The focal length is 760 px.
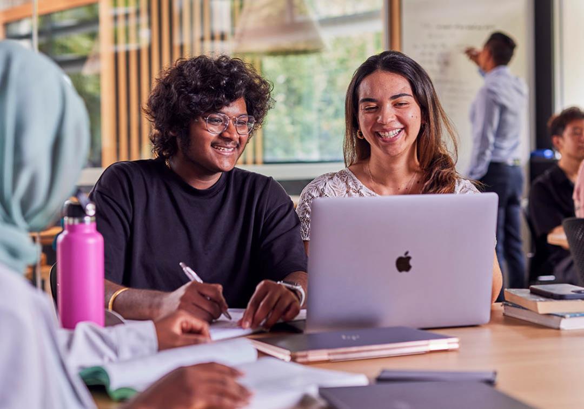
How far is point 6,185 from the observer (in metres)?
0.86

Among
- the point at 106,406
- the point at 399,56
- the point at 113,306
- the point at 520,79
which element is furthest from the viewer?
the point at 520,79

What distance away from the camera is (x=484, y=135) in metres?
4.83

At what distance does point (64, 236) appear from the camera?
1.28 meters

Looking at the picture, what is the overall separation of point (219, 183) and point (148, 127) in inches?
128

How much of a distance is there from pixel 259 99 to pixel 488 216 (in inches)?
38.0

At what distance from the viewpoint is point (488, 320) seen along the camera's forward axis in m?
1.62

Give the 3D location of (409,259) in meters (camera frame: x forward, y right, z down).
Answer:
(1.48, 0.23, 0.11)

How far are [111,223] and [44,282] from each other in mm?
2647

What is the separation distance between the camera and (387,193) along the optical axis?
7.88ft

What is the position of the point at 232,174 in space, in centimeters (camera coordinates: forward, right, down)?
(220, -17, -9)

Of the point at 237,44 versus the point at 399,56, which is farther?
the point at 237,44

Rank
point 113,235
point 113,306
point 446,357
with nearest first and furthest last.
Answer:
point 446,357 < point 113,306 < point 113,235

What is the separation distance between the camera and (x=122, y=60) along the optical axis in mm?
5312

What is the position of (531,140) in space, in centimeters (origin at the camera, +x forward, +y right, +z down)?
(555, 176, -47)

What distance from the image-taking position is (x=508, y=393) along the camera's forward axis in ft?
3.75

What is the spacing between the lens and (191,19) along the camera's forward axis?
5.47 m

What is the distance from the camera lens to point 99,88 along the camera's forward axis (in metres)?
5.28

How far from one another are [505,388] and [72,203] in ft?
2.55

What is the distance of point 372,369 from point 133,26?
4.53 m

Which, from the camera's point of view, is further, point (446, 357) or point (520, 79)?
point (520, 79)

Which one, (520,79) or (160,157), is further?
(520,79)

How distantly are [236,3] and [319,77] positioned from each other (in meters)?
0.81
